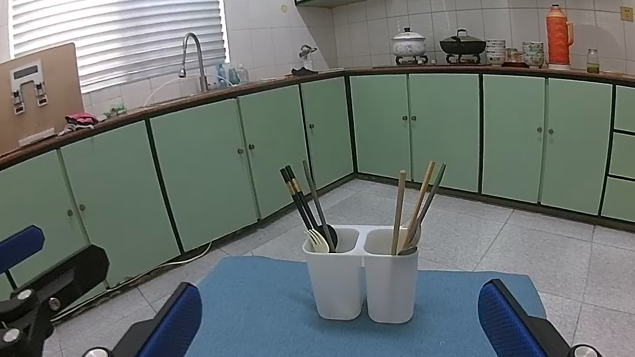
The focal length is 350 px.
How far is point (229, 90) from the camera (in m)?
1.657
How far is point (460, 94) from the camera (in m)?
1.789
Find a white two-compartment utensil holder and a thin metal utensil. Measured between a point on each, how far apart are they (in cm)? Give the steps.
White two-compartment utensil holder: pixel (362, 247), depth: about 43.5 cm
Thin metal utensil: pixel (325, 234), depth: about 48.0 cm
Difference across the image: about 5.0 cm
Depth difference = 48.0 - 43.5 = 4.5 cm
Total distance = sqrt(difference across the image^2 + depth difference^2) = sqrt(5.0^2 + 4.5^2) = 6.7 cm
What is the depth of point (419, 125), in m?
2.047
